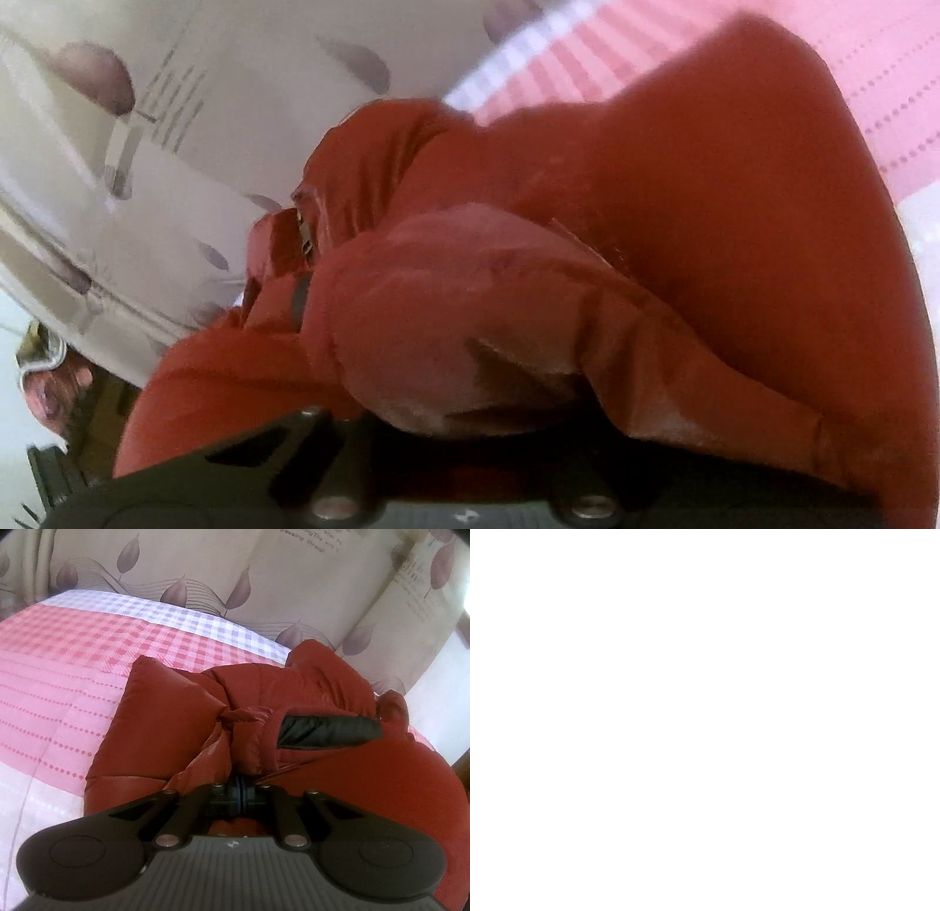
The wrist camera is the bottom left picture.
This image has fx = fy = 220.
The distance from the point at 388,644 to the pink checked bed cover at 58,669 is 22.1 inches.
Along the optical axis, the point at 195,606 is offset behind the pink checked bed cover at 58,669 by 8.6 inches.
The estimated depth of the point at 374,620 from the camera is 12.9 inches.
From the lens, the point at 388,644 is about 13.9 inches away.
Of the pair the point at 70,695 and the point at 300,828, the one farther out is the point at 70,695.
